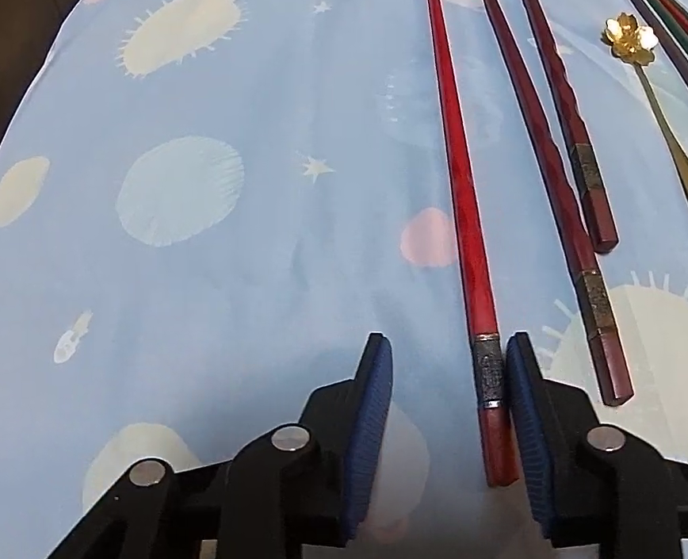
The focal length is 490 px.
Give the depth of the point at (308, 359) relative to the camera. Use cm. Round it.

That's 13cm.

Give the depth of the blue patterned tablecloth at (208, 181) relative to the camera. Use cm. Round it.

That's 16cm.

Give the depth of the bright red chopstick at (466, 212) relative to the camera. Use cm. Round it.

That's 15cm.

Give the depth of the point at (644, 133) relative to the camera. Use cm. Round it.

That's 16cm.

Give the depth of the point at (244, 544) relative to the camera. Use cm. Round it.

That's 6cm.

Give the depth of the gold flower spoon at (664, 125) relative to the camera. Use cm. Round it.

That's 16cm.

